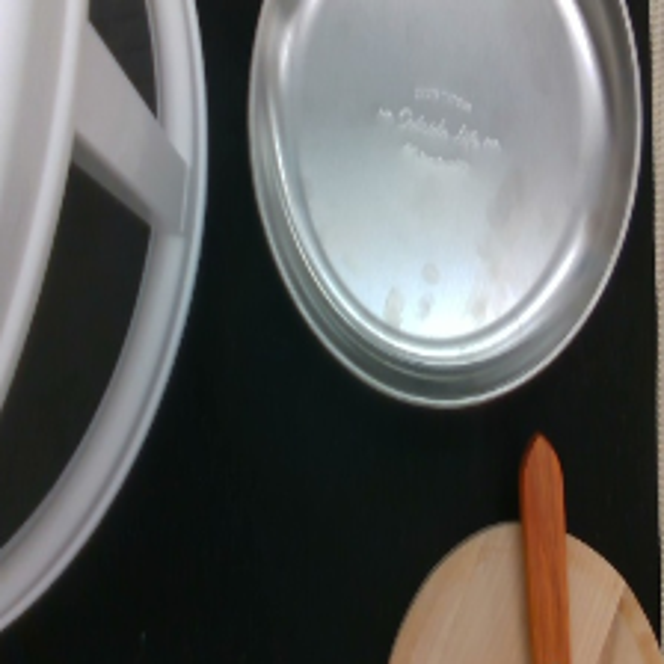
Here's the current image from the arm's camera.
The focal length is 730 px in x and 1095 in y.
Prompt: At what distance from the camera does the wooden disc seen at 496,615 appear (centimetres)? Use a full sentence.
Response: The estimated depth of the wooden disc seen at 496,615 from the camera is 31.5 centimetres.

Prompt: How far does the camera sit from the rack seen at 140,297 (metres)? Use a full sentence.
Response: The rack seen at 140,297 has a depth from the camera of 0.300 metres.

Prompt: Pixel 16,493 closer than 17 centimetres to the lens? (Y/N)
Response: N.

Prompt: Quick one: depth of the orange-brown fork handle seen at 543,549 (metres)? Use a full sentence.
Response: The orange-brown fork handle seen at 543,549 is at a depth of 0.306 metres.

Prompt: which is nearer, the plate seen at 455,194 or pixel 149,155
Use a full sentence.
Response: Of the plate seen at 455,194 and pixel 149,155, the camera is closer to pixel 149,155.

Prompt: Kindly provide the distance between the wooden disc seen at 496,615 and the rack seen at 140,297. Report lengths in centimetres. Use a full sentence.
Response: The wooden disc seen at 496,615 and the rack seen at 140,297 are 17.5 centimetres apart.

